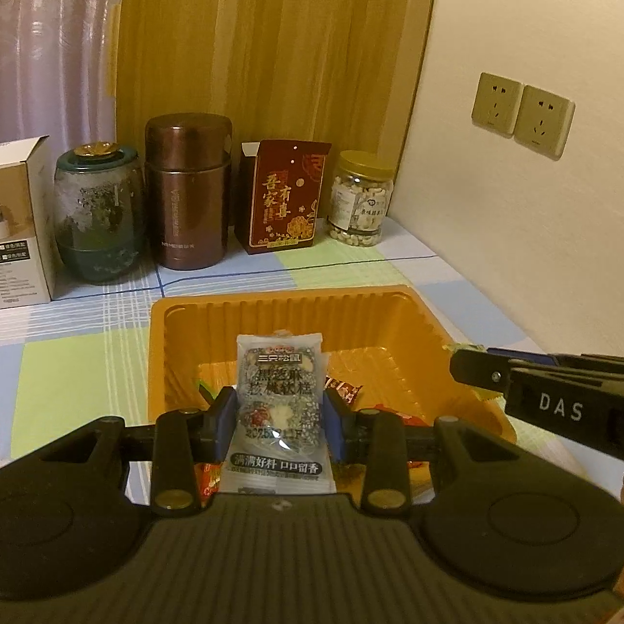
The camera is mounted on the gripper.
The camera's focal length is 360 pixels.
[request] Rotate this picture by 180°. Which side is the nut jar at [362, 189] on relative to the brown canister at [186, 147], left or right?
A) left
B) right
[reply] A
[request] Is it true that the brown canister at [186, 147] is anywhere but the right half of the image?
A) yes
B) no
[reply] A
